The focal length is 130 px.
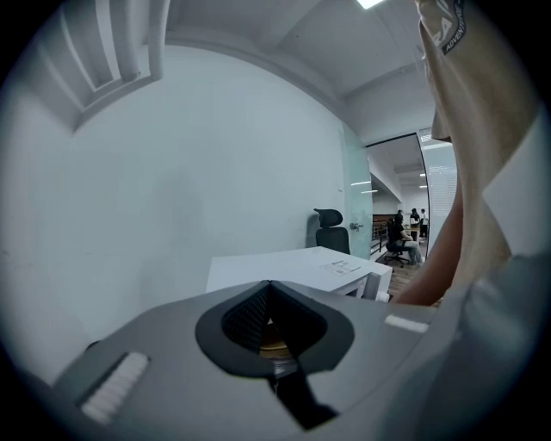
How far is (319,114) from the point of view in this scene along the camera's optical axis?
1.24 meters

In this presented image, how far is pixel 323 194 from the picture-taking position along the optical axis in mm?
1209

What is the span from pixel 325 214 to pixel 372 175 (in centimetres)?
267.0

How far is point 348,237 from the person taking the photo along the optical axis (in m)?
1.15

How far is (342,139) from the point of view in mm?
1471

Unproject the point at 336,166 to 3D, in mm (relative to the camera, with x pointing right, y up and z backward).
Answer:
(699, 602, -1352)

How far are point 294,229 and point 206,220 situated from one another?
0.63 metres

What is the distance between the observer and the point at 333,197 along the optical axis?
1306mm

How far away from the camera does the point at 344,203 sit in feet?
4.72

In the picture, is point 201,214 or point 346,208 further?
point 346,208

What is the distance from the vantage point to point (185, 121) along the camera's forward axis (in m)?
0.57

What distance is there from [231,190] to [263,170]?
0.890ft

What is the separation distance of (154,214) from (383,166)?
453.1cm

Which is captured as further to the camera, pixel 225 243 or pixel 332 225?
pixel 332 225

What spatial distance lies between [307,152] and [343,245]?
2.998ft

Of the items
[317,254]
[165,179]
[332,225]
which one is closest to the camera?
[317,254]

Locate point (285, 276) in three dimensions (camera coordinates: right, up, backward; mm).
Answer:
(22, -124, -268)

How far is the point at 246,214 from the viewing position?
0.80 metres

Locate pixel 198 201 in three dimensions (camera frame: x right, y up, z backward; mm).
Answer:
(-419, 94, -648)

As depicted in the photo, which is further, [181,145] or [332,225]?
[332,225]

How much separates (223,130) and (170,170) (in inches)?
16.00

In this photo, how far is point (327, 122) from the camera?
1.31 meters

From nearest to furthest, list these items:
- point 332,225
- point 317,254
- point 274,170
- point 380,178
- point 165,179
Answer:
point 317,254, point 165,179, point 274,170, point 332,225, point 380,178
